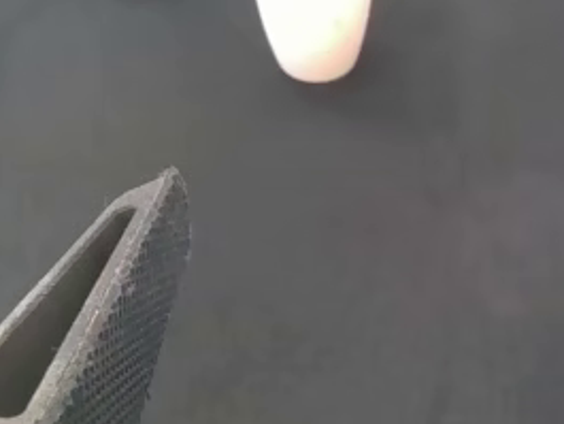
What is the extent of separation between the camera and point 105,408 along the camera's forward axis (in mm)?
95

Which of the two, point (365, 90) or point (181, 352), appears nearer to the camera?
point (181, 352)

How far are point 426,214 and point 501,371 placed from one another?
0.101 m

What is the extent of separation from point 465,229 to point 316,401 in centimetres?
12.7

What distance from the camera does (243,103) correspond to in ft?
1.468

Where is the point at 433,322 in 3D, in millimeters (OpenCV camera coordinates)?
(75, 54, 331)

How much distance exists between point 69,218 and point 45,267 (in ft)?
0.105

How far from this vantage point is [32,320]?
3.88 inches

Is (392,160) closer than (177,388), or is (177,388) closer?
(177,388)

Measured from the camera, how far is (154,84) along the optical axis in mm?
466

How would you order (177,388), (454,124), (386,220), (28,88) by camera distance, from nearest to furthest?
(177,388), (386,220), (454,124), (28,88)

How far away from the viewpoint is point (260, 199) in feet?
1.290

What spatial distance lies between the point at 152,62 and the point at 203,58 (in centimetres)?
3.3

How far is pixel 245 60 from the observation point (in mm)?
475

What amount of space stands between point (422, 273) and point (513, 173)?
3.62 inches

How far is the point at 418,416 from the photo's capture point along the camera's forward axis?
0.988 ft

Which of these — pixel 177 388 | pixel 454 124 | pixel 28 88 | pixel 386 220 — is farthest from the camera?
pixel 28 88

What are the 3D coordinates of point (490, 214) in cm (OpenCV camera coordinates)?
(11.6, 0.1, 37.2)

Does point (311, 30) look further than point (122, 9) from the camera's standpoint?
No

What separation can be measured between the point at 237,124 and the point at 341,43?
82mm

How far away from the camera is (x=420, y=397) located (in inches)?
12.09

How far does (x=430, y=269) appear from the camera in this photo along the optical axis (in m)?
0.352

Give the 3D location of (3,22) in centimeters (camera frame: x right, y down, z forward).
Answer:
(-19.0, -13.1, 52.0)
